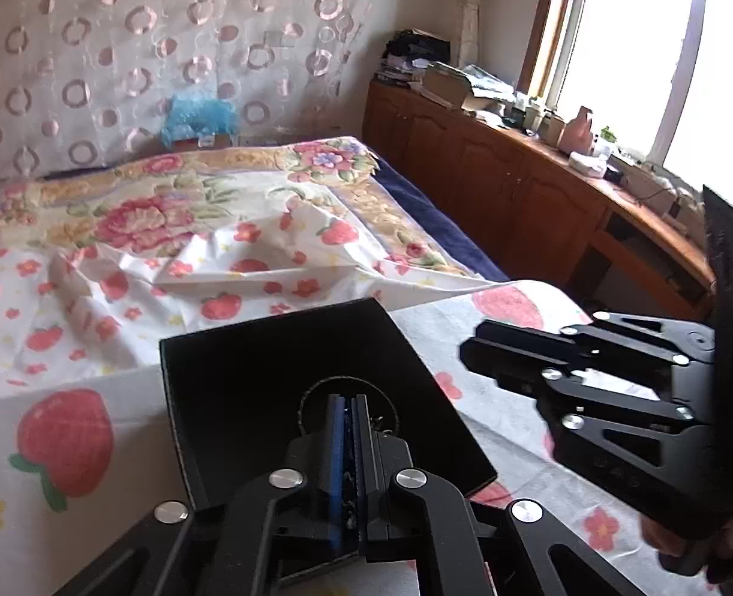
Weighing the spot at pixel column 288, row 48 against the spot at pixel column 339, row 514 for camera distance, the nearer is the spot at pixel column 339, row 514.
Between the spot at pixel column 397, row 26 and the spot at pixel column 515, row 379, the greater distance from the camera belongs to the spot at pixel column 397, row 26.
Between the spot at pixel column 567, row 258 and the spot at pixel column 183, row 213, the one that comes first in depth is the spot at pixel column 183, row 213.
Along the camera's viewing axis, the spot at pixel column 121, row 128 is 4.5 feet out.
